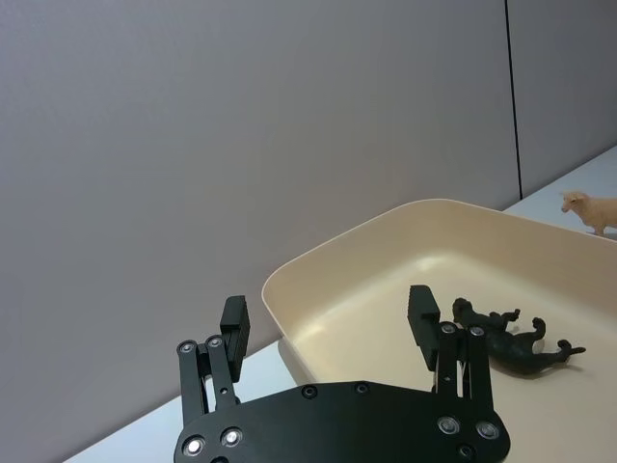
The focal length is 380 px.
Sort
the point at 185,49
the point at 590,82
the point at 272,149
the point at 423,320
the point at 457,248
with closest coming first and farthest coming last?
the point at 423,320
the point at 185,49
the point at 272,149
the point at 457,248
the point at 590,82

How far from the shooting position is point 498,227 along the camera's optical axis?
37.7cm

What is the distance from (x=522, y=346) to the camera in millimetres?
291

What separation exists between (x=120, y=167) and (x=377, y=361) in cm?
26.9

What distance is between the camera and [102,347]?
334 millimetres

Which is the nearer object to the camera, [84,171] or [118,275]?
[84,171]

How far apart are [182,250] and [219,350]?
0.207 metres

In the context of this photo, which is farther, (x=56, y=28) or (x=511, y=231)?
(x=511, y=231)

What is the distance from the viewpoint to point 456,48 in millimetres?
429

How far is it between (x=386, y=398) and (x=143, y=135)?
0.893ft

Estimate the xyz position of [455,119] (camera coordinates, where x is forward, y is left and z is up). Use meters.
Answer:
(0.458, -0.179, 0.138)

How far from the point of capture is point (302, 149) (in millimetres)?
372

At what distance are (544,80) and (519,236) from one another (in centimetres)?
29.2

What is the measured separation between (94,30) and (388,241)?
0.340 metres

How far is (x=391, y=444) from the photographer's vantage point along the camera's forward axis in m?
0.108

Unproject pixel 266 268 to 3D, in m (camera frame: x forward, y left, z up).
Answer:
(0.391, 0.042, -0.036)

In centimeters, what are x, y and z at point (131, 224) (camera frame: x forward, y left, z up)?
(31.6, 14.7, 0.8)

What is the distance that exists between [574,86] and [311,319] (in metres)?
0.517

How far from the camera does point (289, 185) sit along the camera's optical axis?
0.377 m

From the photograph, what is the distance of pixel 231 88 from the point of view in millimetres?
324

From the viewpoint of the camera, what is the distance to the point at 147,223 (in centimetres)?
32.2

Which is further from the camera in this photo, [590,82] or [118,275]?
[590,82]

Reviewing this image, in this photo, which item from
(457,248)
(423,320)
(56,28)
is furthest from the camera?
(457,248)
